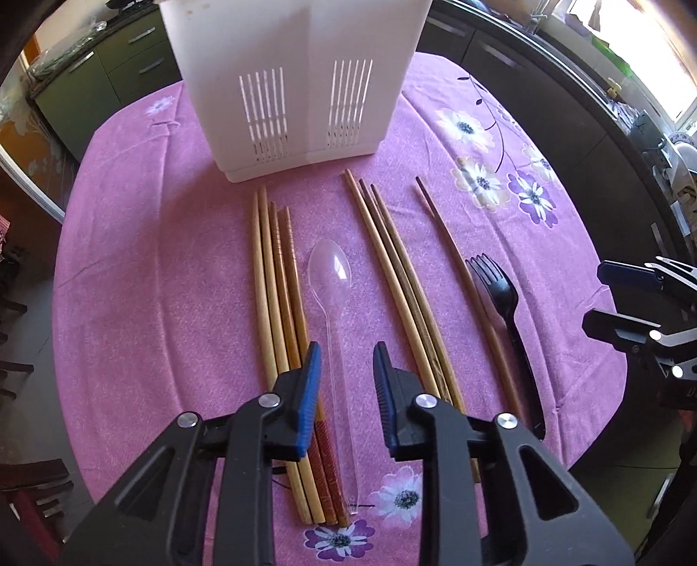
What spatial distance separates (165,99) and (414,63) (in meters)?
0.354

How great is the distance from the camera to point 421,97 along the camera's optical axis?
0.252 metres

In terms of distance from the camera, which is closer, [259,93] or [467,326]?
[259,93]

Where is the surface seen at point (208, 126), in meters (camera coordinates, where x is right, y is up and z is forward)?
(-0.083, 0.096, 0.126)

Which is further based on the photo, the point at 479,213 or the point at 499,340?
the point at 479,213

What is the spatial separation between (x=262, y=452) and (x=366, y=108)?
19.4cm

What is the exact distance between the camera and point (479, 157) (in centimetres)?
22.8

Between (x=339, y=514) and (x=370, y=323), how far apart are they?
0.427 ft

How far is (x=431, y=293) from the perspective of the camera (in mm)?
178

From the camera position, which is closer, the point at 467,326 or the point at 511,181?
the point at 467,326

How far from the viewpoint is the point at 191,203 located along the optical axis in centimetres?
18.0

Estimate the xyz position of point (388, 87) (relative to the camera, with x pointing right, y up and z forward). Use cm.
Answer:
(2.8, 13.0, 13.9)

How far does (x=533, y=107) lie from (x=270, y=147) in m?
0.655

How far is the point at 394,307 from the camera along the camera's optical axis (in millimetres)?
172

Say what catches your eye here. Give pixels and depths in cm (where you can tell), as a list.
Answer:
- single chopstick (482, 311): 17.5 cm
- white slotted utensil holder (287, 87): 12.0 cm
- clear plastic spoon (333, 279)
- black fork (505, 301): 17.1 cm
- purple floral tablecloth (152, 261): 16.3 cm

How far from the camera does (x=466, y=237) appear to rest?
0.195 meters

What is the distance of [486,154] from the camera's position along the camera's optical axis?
232 millimetres

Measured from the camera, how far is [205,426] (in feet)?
0.223
